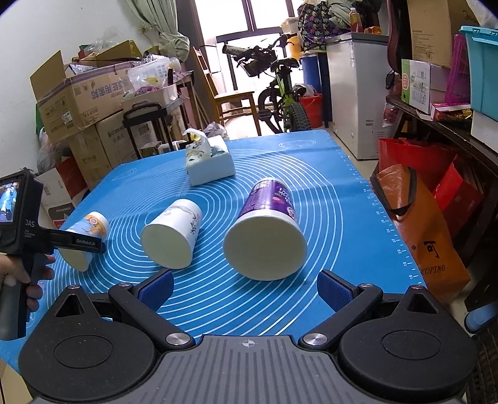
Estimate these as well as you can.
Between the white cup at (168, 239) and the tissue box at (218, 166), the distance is 21.6cm.
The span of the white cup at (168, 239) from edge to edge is 6.1cm.
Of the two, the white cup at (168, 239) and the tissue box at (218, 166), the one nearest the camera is the white cup.
